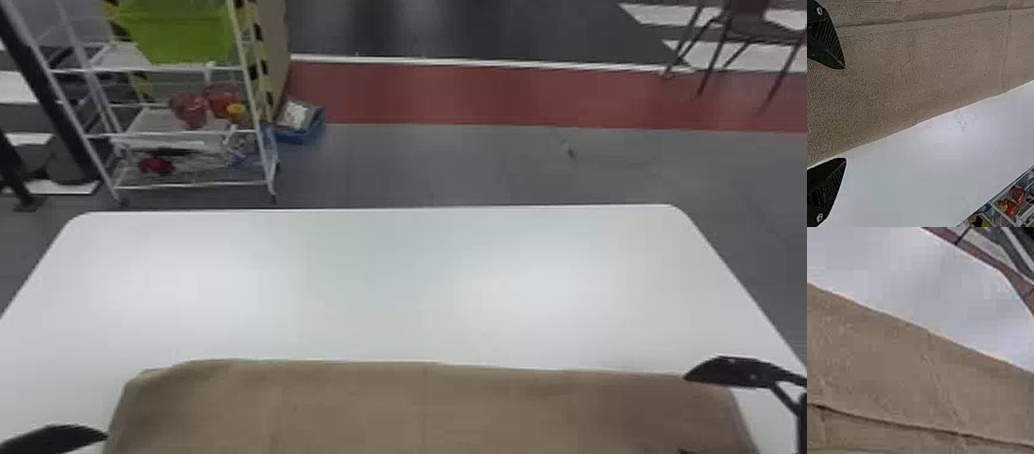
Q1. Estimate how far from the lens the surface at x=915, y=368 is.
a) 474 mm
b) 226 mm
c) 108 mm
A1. a)

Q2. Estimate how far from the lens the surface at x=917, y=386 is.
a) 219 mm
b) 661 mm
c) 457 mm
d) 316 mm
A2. c)

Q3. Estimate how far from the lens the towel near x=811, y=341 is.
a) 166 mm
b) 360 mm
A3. b)

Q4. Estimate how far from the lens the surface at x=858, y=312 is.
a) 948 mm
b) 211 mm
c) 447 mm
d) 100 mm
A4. c)

